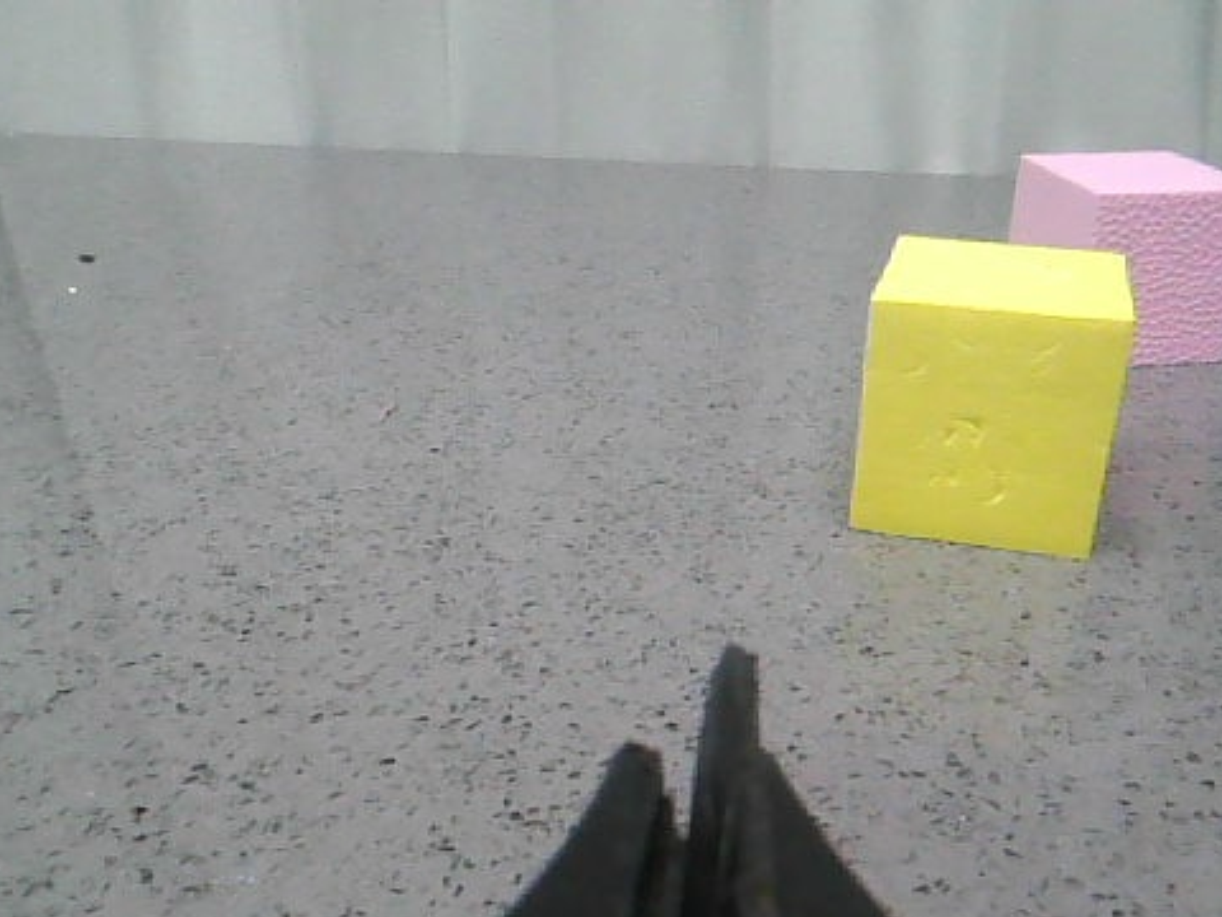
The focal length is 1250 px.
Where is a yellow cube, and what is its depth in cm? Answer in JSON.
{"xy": [996, 362], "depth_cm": 29.3}
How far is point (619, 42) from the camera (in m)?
0.699
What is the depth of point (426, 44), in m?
0.710
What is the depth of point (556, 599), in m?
0.288
